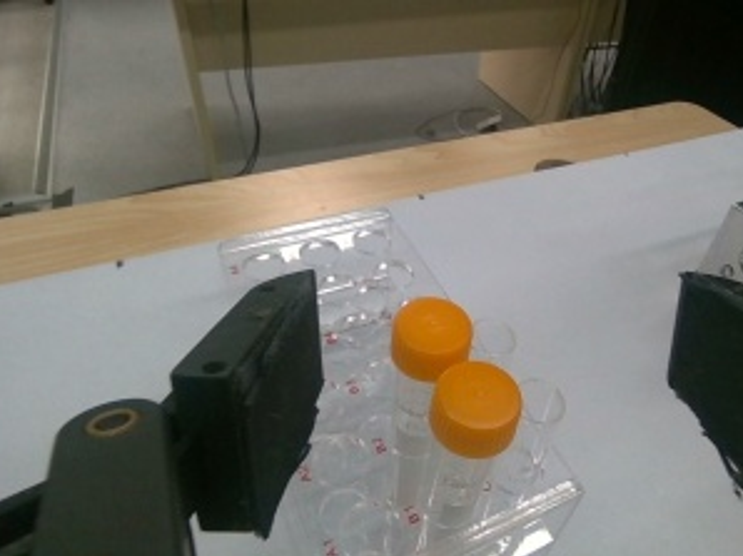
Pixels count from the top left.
**Question:** How wide must the gripper open to fit around the orange cap at x=474, y=405, in centimeters? Roughly is fine.
**Answer:** 2 centimetres.

**Question:** Camera-to-orange cap at x=474, y=405 range, in centimeters? Roughly is fine.
**Answer:** 12 centimetres.

